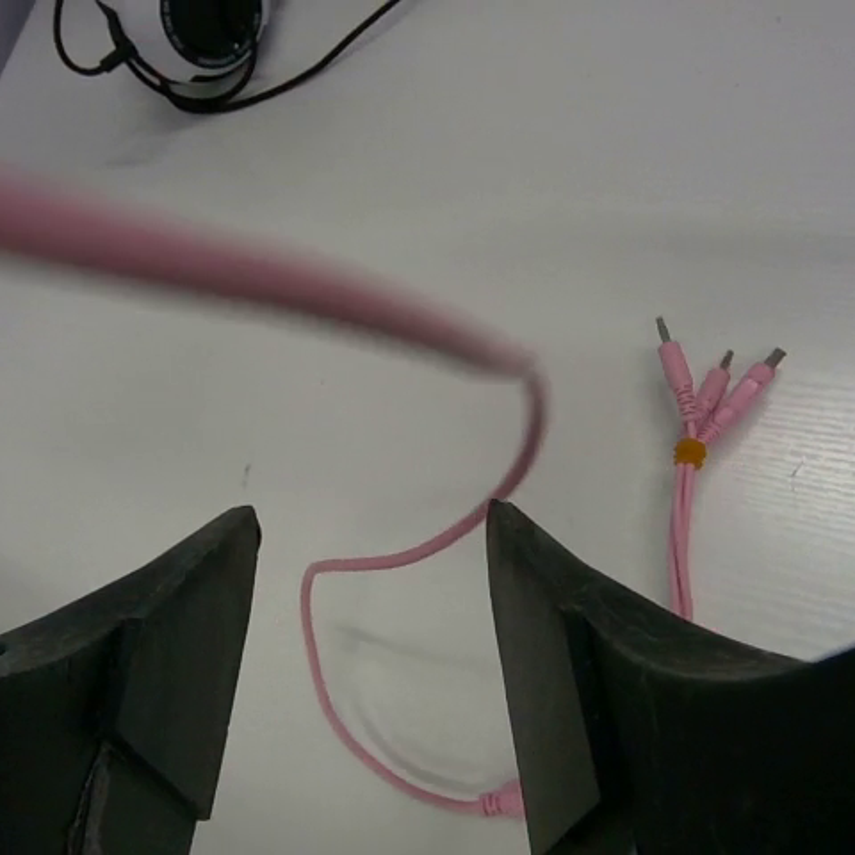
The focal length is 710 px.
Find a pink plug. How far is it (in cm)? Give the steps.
Pixel: (750, 387)
Edges: (706, 442), (781, 349)
Size in the image = √((781 − 706)² + (442 − 349)²) = 119 px
True size ≈ 4.6 cm
Distance = focal length × true size ÷ size in the image = 710 × 4.6 ÷ 119 = 27.4 cm
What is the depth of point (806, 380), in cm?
26.1
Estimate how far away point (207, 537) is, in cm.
12.3
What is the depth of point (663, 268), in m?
0.299
